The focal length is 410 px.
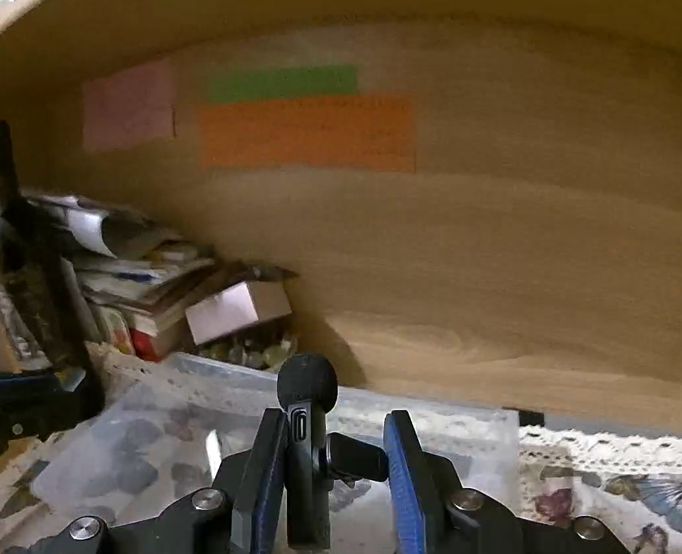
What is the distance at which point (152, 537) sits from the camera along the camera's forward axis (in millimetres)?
58

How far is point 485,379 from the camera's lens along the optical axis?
14.35 inches

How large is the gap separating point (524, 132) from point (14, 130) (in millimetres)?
562

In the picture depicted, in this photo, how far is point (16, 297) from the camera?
0.850 ft

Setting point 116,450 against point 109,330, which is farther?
point 109,330

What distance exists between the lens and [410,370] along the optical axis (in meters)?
0.387

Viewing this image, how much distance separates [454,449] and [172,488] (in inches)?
8.69

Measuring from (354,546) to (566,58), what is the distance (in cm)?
38.0

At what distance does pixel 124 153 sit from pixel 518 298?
434mm

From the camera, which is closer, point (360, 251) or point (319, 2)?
point (319, 2)

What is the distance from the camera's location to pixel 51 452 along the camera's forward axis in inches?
10.66

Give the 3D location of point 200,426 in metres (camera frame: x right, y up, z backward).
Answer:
(-0.121, -0.126, -0.319)

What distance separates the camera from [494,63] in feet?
0.885

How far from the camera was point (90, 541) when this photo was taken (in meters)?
0.055

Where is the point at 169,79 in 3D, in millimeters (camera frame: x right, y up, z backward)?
(-170, 206, -355)

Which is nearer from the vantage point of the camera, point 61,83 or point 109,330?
point 109,330

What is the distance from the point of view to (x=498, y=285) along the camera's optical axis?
0.333 meters

